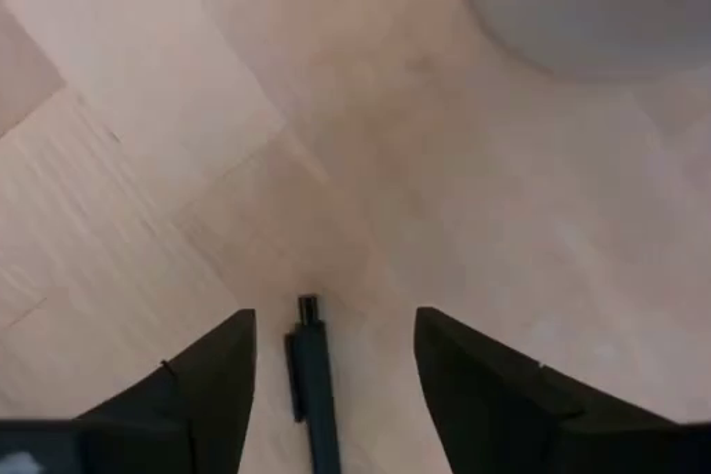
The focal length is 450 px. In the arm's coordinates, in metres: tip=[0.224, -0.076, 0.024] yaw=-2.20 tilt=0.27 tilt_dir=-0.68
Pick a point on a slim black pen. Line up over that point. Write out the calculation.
Slim black pen: at (317, 400)
Going straight down, the gripper lands at: (323, 299)
Error right in the picture ≈ -0.001 m
Error up in the picture ≈ -0.032 m
Picture right, in the arm's axes = (cos(yaw), sin(yaw)) = (cos(-2.20), sin(-2.20)) = (-0.589, -0.808)
Picture up, in the arm's axes = (-sin(yaw), cos(yaw)) = (0.808, -0.589)
Move = error right × picture right + error up × picture up = -0.001 × (-0.589, -0.808) + (-0.032) × (0.808, -0.589) = (-0.025, 0.020) m
Target = tip + move = (0.224, -0.076) + (-0.025, 0.020) = (0.199, -0.056) m
Length of the move = √((-0.025)² + 0.020²) = 0.032 m
Lined up before moving (within 0.02 m)? 0.032 ≥ 0.02, so no
